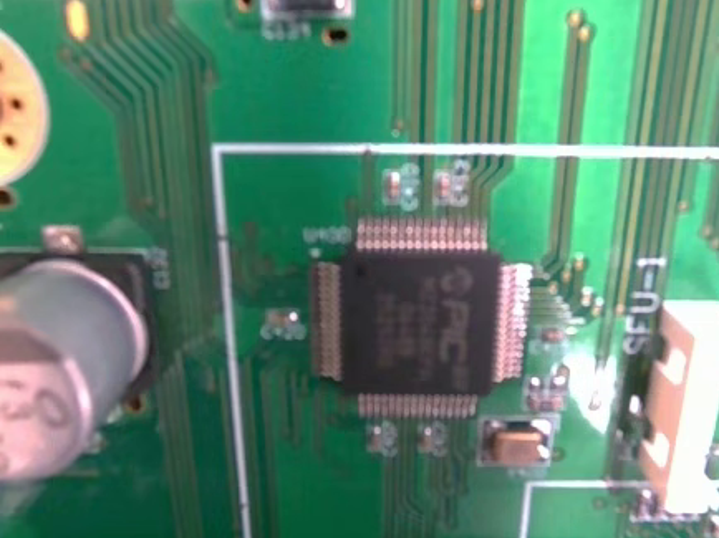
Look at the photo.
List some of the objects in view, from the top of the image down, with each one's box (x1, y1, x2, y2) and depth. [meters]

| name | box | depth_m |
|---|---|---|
| black square microchip | [341, 252, 502, 396] | 0.042 |
| silver cylindrical capacitor | [0, 260, 149, 482] | 0.034 |

